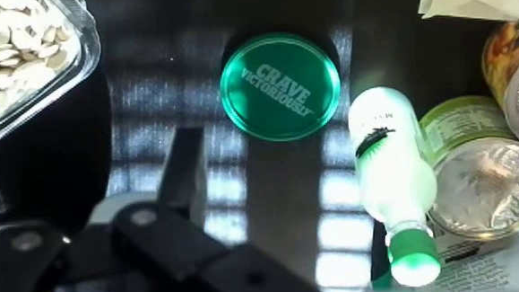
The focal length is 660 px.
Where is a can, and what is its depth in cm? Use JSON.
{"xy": [492, 173], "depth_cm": 43.9}
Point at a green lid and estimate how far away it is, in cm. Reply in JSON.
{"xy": [281, 75], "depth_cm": 47.3}
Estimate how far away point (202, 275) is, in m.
0.09
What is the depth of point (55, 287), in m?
0.10
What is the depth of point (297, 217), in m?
0.55
